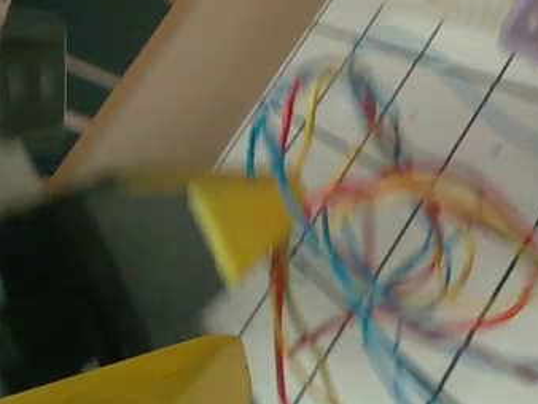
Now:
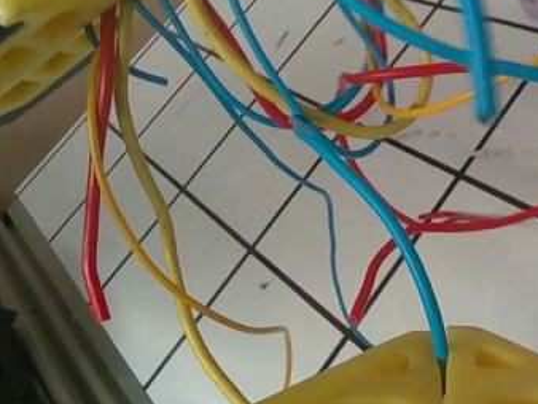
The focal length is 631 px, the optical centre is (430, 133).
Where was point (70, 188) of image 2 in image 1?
hidden
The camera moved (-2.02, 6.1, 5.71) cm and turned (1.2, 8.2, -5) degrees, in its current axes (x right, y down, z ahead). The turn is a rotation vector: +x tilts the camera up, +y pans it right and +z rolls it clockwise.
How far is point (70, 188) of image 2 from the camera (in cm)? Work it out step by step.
Same point in image 1: hidden, so can't triangulate
Estimated depth ≈ 52.5 cm
